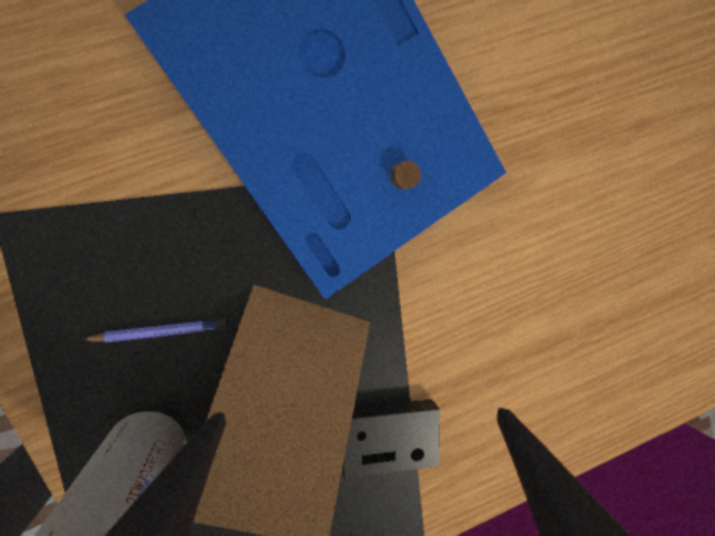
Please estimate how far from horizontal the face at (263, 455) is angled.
Around 32 deg.
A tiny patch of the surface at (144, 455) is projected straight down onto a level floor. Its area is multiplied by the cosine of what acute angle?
Around 90 deg.
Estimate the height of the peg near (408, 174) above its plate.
Around 0.01m.
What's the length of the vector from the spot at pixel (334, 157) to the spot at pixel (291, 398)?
Around 0.16m.
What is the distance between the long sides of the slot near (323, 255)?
Around 0.01m.
